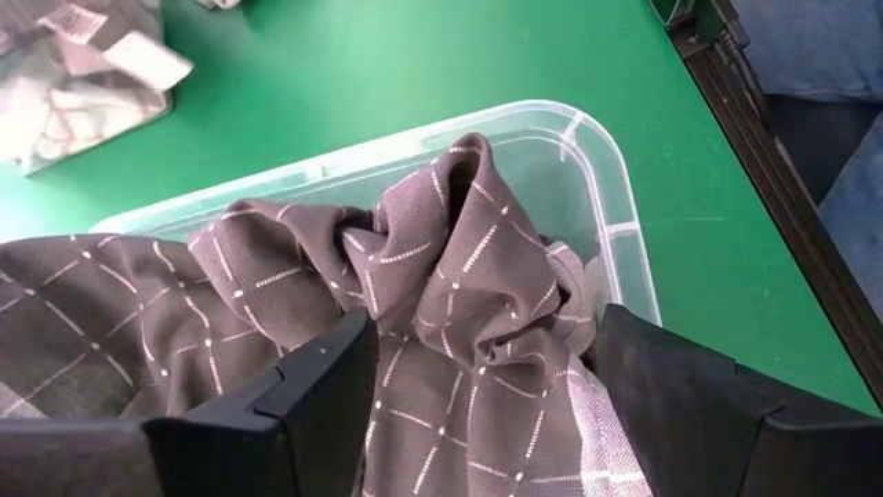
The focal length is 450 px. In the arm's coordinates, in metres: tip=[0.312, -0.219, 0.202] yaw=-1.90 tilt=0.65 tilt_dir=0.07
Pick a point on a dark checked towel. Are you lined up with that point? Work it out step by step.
Dark checked towel: pixel (455, 276)
Going straight down, the gripper lands at: (523, 343)
Error right in the image ~ -0.018 m
Error up in the image ~ 0.022 m
Image right, in the arm's axes = (cos(yaw), sin(yaw)) = (cos(-1.90), sin(-1.90)) = (-0.323, -0.946)
Image up, in the arm's axes = (-sin(yaw), cos(yaw)) = (0.946, -0.323)
Move = error right * image right + error up * image up = -0.018 * (-0.323, -0.946) + 0.022 * (0.946, -0.323) = (0.027, 0.010) m
New position = tip + move = (0.312, -0.219) + (0.027, 0.010) = (0.339, -0.209) m
Distance to move = sqrt(0.027**2 + 0.010**2) = 0.029 m
Lined up (within 0.02 m)? 0.029 >= 0.02, so no
